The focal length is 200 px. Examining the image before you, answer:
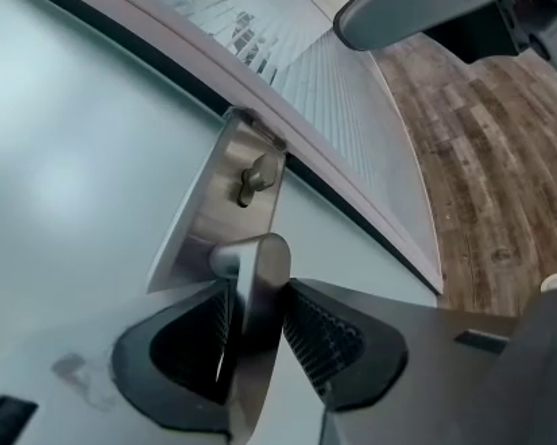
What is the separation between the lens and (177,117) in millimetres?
157

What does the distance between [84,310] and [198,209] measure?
10.2 centimetres

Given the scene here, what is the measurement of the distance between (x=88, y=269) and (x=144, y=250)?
0.130ft

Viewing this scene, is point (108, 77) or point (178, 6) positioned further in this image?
point (178, 6)

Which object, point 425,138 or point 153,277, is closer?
point 153,277

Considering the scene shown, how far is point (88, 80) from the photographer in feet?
0.319

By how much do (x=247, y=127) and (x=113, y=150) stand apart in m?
0.121

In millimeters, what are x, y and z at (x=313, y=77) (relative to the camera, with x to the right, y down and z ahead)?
(83, -301, 362)

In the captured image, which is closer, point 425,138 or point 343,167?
point 343,167

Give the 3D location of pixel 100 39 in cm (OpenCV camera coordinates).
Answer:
(-16.4, -16.4, 9.7)

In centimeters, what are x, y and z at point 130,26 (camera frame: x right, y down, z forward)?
(-12.9, -16.9, 9.8)

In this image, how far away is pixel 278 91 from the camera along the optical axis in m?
0.255

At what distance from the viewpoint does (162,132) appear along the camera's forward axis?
145 millimetres

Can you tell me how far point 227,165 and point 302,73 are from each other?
0.320 meters

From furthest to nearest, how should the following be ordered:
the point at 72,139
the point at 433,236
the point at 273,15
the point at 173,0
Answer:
the point at 433,236 > the point at 273,15 > the point at 173,0 > the point at 72,139

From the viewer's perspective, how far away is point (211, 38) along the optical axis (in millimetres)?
155

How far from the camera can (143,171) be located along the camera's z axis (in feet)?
0.433

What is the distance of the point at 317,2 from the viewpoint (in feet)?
2.224

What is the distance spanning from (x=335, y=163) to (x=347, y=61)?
706 mm

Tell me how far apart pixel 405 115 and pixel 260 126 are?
1.519 meters

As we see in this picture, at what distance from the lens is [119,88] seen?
0.117 m

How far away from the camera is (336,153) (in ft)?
0.932

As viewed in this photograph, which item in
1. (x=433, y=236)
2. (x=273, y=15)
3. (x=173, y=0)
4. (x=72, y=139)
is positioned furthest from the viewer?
(x=433, y=236)
